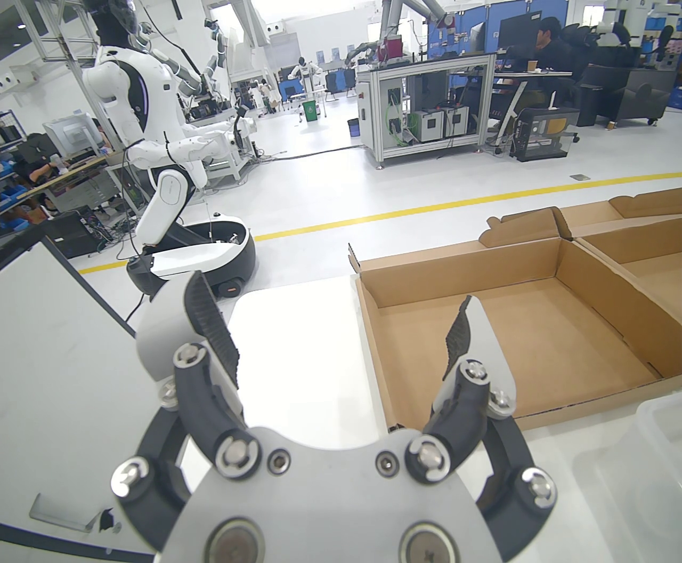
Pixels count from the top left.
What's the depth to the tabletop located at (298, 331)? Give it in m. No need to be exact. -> 0.41 m
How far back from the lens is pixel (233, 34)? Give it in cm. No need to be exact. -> 468 cm
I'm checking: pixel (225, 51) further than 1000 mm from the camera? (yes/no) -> Yes
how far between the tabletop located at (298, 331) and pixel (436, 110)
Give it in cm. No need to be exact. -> 314 cm
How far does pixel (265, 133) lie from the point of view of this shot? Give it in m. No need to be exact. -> 4.71 m
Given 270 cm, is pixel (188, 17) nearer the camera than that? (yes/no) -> No
